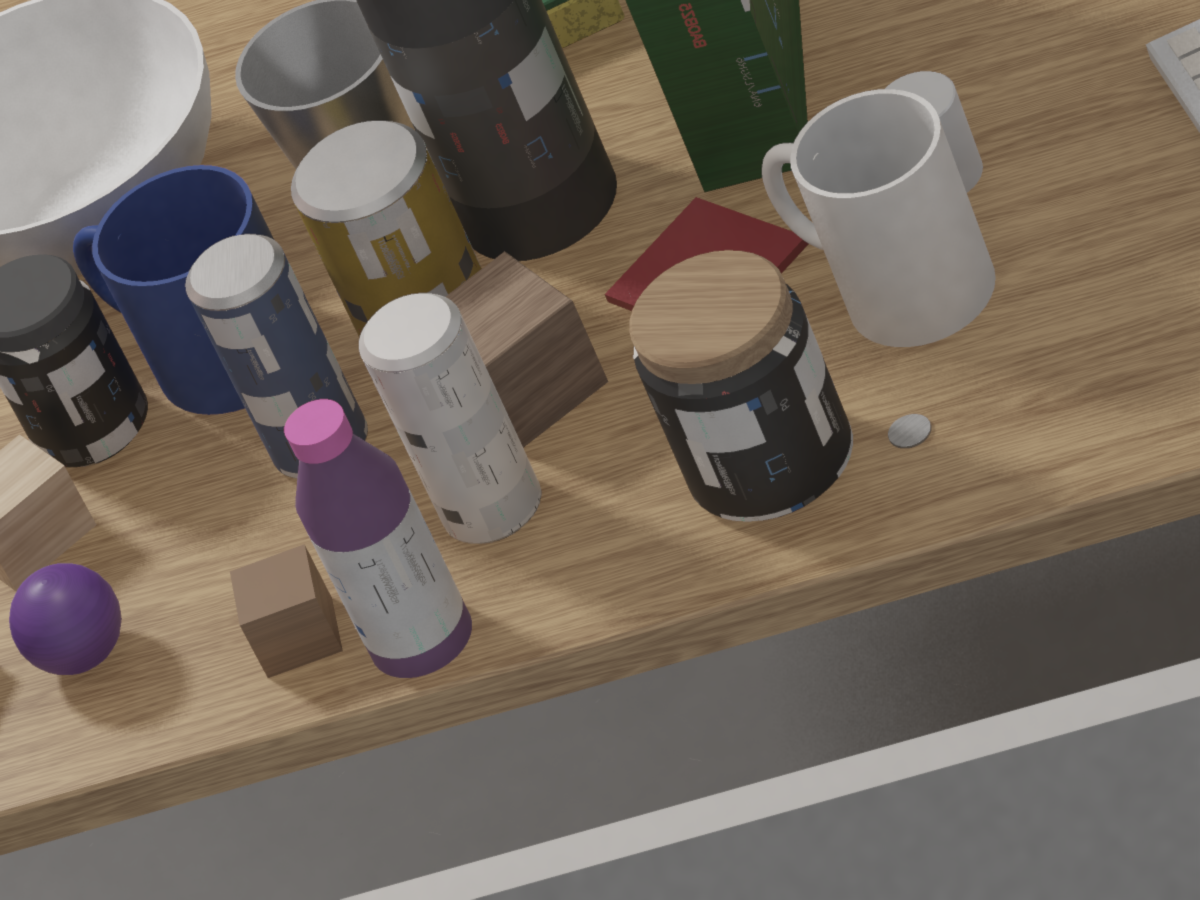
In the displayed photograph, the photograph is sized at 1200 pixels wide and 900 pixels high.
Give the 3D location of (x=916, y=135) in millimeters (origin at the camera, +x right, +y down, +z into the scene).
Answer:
(159, -158, 2710)

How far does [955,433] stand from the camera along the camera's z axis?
2666mm

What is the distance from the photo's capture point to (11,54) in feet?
9.939

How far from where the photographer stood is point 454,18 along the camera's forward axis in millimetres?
2743

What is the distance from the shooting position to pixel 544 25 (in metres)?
2.792

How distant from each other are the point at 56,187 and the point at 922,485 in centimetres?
61.8

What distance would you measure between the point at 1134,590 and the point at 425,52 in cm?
90.1

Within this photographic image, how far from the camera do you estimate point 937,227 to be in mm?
2674

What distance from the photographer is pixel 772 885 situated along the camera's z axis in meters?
2.220

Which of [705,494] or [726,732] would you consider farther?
[726,732]

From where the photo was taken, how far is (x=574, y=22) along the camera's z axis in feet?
9.720

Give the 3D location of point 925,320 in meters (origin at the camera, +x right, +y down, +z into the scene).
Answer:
(0.163, -0.065, 2.706)

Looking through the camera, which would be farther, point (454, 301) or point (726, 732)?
point (726, 732)

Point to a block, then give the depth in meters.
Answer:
[529,344], 2.727 meters

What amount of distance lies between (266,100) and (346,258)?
0.168 meters

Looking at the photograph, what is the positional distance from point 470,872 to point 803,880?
13.7 centimetres

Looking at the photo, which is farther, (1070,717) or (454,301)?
(454,301)

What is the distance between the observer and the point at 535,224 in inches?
111.83
